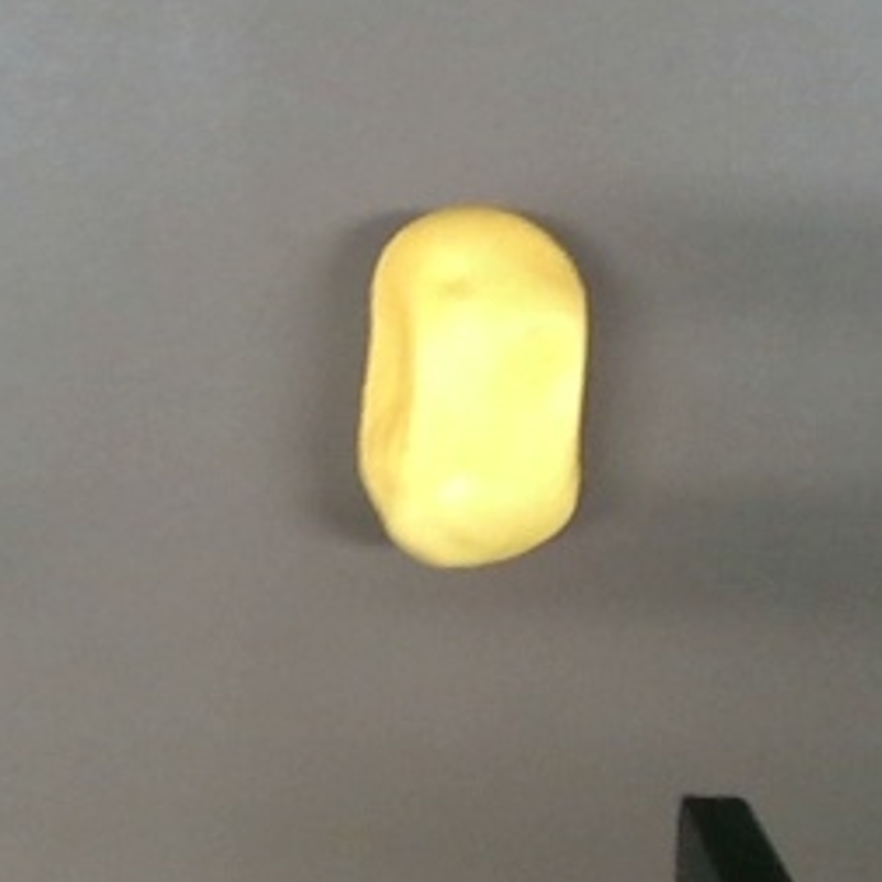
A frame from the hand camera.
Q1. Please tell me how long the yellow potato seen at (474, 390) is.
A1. 8.8 centimetres.

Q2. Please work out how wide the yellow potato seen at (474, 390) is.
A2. 5.3 centimetres.

